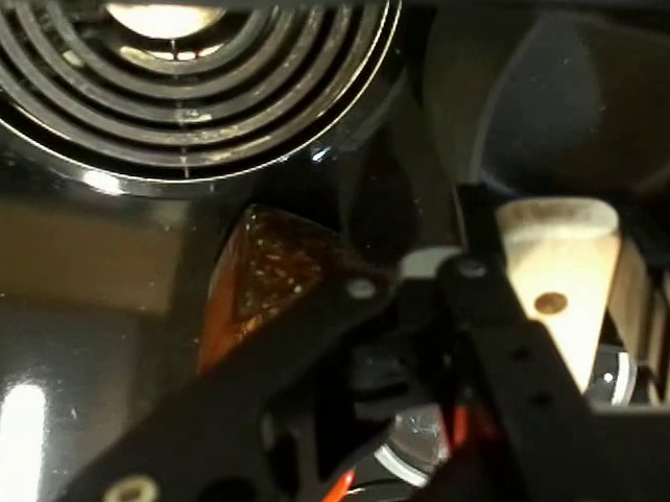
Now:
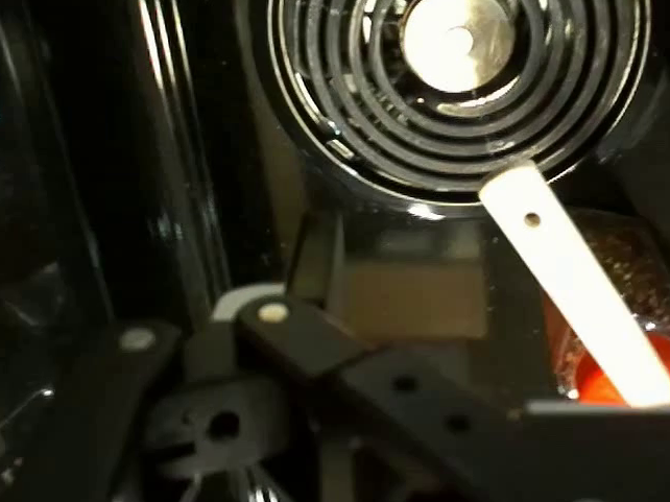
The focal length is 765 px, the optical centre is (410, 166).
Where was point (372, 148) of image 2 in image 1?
[18, 82]
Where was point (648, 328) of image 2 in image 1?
hidden
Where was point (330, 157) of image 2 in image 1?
out of view
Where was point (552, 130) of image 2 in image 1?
[261, 112]
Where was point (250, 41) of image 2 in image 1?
out of view
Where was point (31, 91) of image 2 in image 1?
out of view
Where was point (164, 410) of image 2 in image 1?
on the gripper
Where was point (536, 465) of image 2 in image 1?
on the gripper
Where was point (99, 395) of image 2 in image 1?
on the gripper
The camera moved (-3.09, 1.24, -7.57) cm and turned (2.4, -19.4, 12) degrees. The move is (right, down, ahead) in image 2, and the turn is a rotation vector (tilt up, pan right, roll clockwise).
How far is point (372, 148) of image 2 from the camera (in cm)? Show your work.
Match in image 1: (18, 82)
Lens distortion: small
Corrected for the turn = (18, 82) rotated by (-2.4, 19.4, -12) degrees = (300, 170)
Parallax in x = 300 - 372 = -72 px
Pixels from centre = 300 - 410 = -110 px
Depth = (focal length * move right - pixels from centre * move ahead) / parallax = (765 * (-3.09) - (-110) * (-7.57)) / (-72) = (-2363.85 - 832.7) / (-72) = -3196.55 / (-72) = 44.4 cm
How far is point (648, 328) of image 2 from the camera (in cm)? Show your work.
Match in image 1: hidden, so can't triangulate
Depth by eye ≈ 36.4 cm
